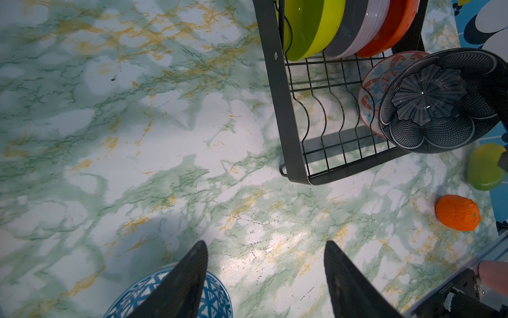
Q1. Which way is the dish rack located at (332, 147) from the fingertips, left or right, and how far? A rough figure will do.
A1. right 5 in

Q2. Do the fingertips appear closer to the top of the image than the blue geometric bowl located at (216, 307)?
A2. yes

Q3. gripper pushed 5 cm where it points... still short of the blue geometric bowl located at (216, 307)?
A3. no

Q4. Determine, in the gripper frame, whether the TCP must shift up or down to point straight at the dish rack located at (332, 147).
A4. down

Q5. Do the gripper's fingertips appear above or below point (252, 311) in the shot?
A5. above

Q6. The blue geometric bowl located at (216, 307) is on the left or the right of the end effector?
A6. left

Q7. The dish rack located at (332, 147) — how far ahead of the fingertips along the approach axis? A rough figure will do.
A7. approx. 9 in

